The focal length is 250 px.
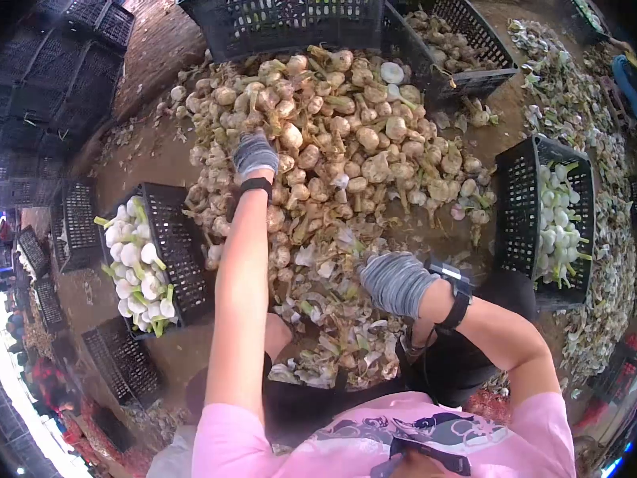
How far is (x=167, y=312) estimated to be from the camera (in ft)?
1.778

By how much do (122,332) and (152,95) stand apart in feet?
3.608

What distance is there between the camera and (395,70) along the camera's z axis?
0.497 meters

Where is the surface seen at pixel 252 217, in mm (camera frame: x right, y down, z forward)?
(-97, -32, 354)

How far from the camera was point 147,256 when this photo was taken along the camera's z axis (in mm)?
537

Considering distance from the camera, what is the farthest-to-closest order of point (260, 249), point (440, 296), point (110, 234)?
point (110, 234) → point (260, 249) → point (440, 296)

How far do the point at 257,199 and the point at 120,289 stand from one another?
20.54 inches

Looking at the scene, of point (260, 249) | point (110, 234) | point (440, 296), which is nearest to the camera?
point (440, 296)

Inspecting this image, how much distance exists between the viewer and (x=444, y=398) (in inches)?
23.00

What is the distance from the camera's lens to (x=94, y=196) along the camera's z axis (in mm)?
877

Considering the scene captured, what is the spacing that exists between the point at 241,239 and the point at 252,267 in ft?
0.145

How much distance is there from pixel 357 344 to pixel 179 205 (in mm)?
748

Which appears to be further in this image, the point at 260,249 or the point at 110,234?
the point at 110,234

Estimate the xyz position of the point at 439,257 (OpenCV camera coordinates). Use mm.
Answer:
(372, 54, 687)

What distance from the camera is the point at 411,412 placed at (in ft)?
0.836

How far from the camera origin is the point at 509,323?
23.2cm

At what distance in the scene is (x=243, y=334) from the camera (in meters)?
0.252

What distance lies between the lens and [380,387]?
0.639 meters

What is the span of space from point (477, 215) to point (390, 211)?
0.863 feet

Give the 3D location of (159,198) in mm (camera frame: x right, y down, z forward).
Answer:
(-511, -135, 659)

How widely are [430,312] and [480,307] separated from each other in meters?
0.070
